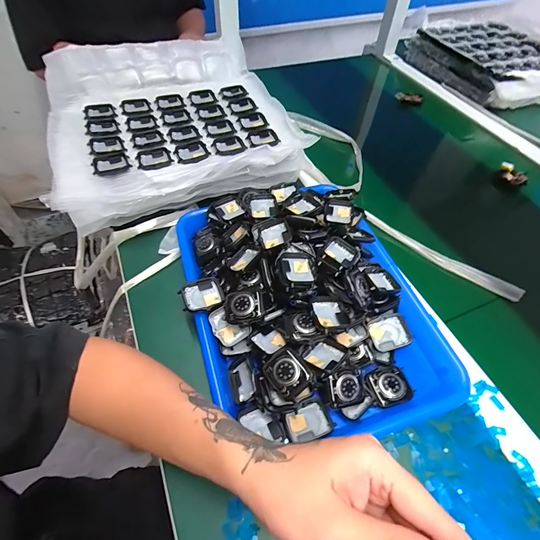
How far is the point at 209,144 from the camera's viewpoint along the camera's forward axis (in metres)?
0.475

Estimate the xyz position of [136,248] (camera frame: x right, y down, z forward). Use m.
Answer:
(-0.190, -0.030, 0.452)

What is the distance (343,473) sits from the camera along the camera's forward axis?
18.6 centimetres

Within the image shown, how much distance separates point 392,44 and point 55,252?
117.1cm

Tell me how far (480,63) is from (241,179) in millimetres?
616

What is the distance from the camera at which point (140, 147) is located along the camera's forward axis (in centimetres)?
46.4

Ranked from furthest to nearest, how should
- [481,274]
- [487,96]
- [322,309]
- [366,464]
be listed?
[487,96]
[481,274]
[322,309]
[366,464]

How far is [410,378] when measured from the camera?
0.337 meters

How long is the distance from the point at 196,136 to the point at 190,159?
0.063 m

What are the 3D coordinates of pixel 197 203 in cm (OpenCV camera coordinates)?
(-10.7, -9.8, 47.2)

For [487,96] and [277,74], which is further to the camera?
[277,74]

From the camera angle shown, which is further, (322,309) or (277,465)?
(322,309)

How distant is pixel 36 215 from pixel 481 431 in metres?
1.750

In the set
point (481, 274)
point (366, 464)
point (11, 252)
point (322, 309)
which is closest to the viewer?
point (366, 464)

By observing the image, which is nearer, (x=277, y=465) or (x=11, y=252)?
(x=277, y=465)

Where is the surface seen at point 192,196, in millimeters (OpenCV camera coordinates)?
(-112, -106, 456)

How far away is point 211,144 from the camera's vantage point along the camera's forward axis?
477 mm

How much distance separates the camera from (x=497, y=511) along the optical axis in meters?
0.276

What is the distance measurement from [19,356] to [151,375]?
0.106 m

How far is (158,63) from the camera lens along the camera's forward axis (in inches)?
23.05

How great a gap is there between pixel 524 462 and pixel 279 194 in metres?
0.395

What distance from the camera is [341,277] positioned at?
1.127ft

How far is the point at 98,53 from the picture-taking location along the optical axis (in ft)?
1.878
